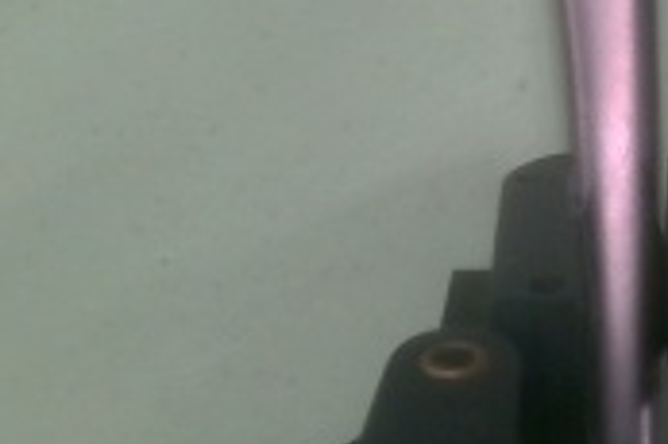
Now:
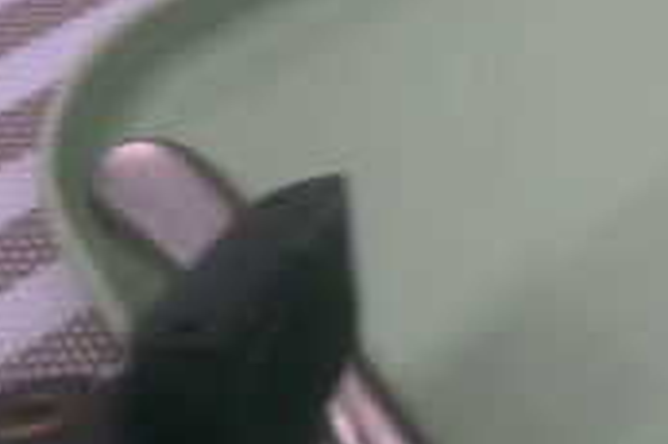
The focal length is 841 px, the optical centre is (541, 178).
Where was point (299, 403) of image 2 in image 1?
on the gripper
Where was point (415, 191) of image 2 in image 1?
[2, 173]
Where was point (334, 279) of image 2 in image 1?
on the gripper
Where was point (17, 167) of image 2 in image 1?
out of view
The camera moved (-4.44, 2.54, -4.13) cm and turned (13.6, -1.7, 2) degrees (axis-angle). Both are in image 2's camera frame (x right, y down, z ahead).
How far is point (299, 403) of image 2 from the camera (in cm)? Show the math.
Same point in image 1: it moves with the camera, so can't triangulate
Estimated depth ≈ 7.9 cm
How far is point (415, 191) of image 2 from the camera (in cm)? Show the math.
Same point in image 1: (2, 173)
Lens distortion: small
Corrected for the turn = (2, 173) rotated by (-13.6, 1.7, -2) degrees = (25, 393)
Parallax in x = 25 - 415 = -390 px
Pixels from centre = 25 - 541 = -516 px
Depth = (focal length * move right - pixels from centre * move ahead) / parallax = (841 * (-4.44) - (-516) * (-4.13)) / (-390) = (-3734.04 - 2131.08) / (-390) = -5865.12 / (-390) = 15.0 cm
